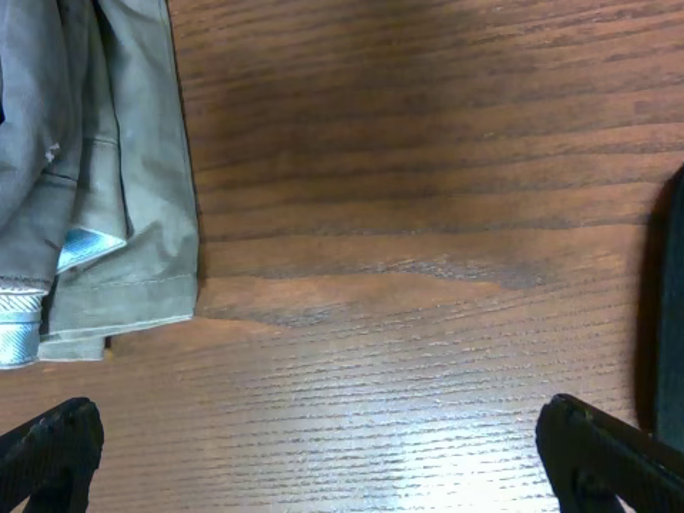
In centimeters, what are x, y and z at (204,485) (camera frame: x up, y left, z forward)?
(-9.7, 5.8, 19.1)

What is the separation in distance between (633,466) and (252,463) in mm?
154

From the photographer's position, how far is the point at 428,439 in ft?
0.600

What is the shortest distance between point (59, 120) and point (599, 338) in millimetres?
199

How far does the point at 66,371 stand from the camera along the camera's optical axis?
19.6 cm

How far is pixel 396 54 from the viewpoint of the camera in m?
0.181

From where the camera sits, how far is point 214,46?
0.187 m

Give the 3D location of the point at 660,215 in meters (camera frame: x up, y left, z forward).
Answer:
(0.015, -0.117, 0.174)

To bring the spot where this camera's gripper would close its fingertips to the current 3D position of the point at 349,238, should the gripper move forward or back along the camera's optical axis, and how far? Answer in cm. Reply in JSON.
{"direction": "forward", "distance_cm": 8.9}

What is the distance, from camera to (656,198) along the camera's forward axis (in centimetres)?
17.4

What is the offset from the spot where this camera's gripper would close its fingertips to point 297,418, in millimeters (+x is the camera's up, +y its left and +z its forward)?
(-32, 13, 92)

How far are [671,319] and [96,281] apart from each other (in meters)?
0.213

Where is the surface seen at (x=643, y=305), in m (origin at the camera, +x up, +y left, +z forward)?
(-0.018, -0.111, 0.175)

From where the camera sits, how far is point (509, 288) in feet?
0.587

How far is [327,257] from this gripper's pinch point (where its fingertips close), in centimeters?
9.6

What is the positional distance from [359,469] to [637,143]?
0.535ft

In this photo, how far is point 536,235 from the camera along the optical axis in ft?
0.583

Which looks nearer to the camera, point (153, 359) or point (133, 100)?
point (133, 100)

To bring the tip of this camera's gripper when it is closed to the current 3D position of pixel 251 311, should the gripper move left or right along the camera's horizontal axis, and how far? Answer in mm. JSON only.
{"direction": "left", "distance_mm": 32}

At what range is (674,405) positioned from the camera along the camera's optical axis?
170mm

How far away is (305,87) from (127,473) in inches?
7.07

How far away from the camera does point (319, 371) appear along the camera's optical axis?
0.610 ft

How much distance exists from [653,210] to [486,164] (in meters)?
0.062
